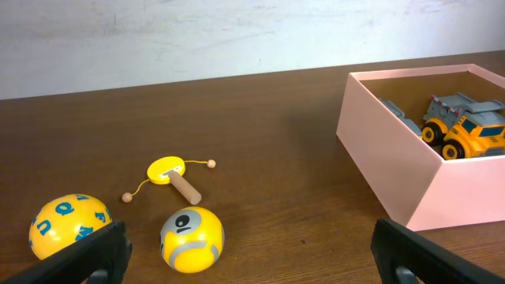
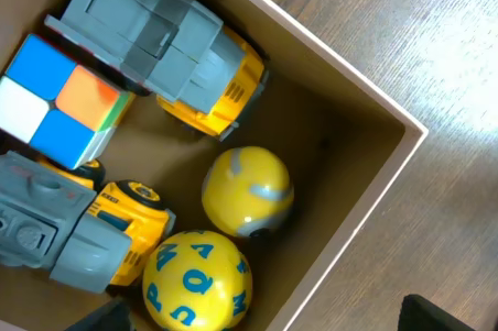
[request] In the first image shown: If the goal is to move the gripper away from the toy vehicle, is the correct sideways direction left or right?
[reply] Left
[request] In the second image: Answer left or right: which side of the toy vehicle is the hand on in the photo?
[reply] Right
